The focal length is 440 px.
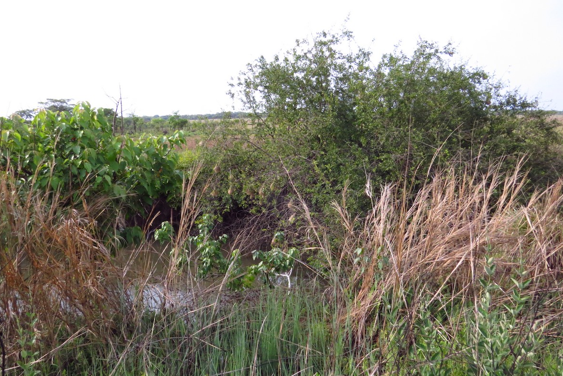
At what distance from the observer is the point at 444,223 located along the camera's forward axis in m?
2.90

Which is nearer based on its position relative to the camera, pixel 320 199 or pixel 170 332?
pixel 170 332

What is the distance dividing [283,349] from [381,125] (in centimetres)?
407

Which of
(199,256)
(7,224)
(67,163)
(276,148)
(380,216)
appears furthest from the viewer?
(276,148)

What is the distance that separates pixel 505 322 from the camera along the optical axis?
2100 millimetres

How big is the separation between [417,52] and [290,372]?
19.9 feet

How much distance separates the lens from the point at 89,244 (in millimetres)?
2760

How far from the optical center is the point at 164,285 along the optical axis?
2966mm

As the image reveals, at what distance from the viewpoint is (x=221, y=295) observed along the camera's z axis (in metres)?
3.35

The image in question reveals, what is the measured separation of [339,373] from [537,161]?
21.3ft

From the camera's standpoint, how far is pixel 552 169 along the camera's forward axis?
23.9ft

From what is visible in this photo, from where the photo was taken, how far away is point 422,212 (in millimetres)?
3593

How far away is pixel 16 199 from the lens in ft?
8.52

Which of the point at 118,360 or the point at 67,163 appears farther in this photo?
the point at 67,163

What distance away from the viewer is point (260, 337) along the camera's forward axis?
285 centimetres

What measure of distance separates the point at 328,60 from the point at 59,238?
546cm

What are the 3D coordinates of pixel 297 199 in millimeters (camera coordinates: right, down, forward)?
(214, 150, 5899)

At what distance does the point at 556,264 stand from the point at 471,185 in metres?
0.86

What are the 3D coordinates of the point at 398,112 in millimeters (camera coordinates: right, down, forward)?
(1725, -1107, 6472)

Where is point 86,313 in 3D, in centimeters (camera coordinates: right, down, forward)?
(-117, 75, 265)

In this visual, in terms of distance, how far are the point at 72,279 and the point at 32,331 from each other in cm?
35

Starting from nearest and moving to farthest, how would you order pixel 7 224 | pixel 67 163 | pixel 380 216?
pixel 7 224, pixel 380 216, pixel 67 163
